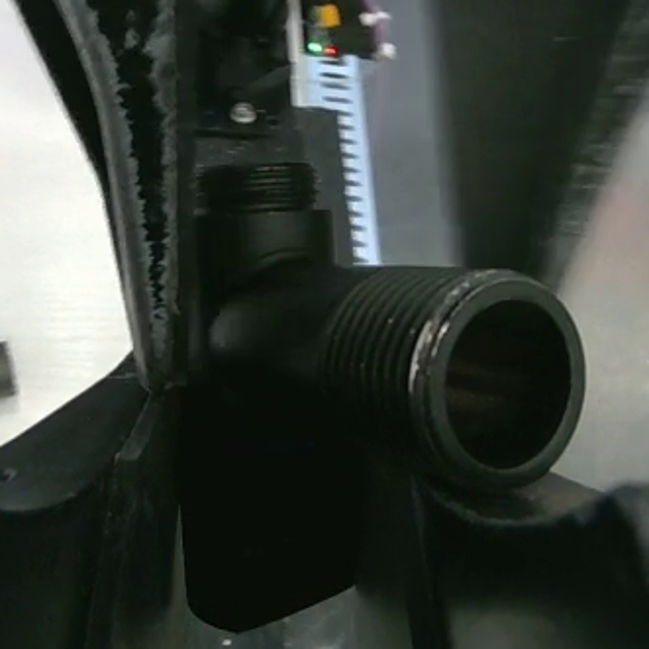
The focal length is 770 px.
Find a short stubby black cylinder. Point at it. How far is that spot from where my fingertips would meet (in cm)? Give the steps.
Where the fingertips would meet: at (266, 337), depth ≈ 14.9 cm
Short stubby black cylinder: at (432, 395), depth ≈ 6.7 cm
Ahead = object depth - fingertip depth = 6.7 - 14.9 = -8.2 cm
Right of the fingertips ≈ 1.4 cm
Down from the fingertips ≈ -0.6 cm
Straight-line distance = √(ahead² + right² + down²) = √((-8.2)² + 1.4² + (-0.6)²) = 8.3 cm
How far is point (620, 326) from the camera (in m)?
0.477
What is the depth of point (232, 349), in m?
0.097
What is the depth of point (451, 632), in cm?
6.4
